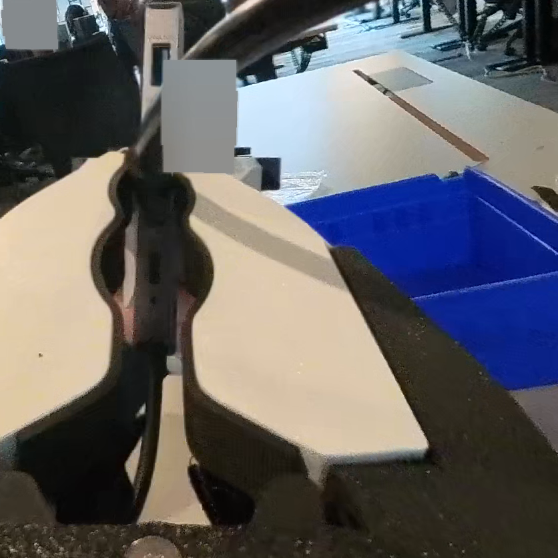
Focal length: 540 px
From the lens, the black usb plug at x=153, y=283 is about 12.7 centimeters away.
From the lens, the blue bin at x=483, y=261 is about 60.9 centimeters away.
The distance between the lens and point x=382, y=111 is 118.2 centimeters.
Between point x=320, y=157 and point x=505, y=431, the nearer to the camera turns out to be point x=505, y=431.
From the viewpoint, point x=272, y=214 is farther than point x=17, y=380 by approximately 3.8 centimeters.
The z-distance from the camera to point x=359, y=305 is 8.9 centimeters.
As the crow flies, the black usb plug at x=153, y=283 to point x=359, y=305 is 5.7 centimeters.
